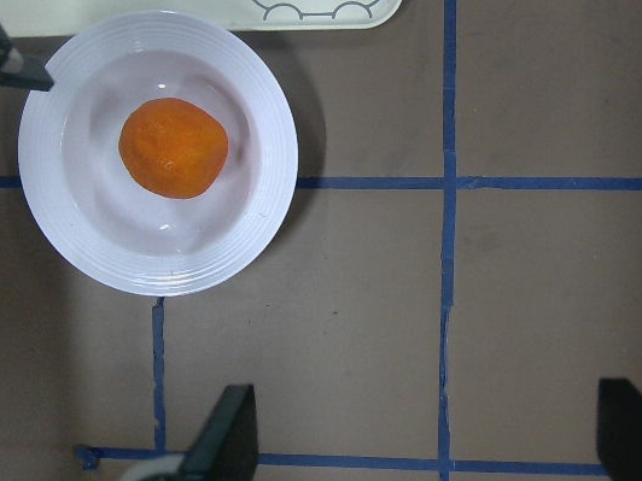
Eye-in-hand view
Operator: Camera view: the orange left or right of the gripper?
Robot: Left
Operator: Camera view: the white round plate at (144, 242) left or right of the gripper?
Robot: Left
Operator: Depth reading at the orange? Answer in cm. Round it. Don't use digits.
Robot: Forty centimetres
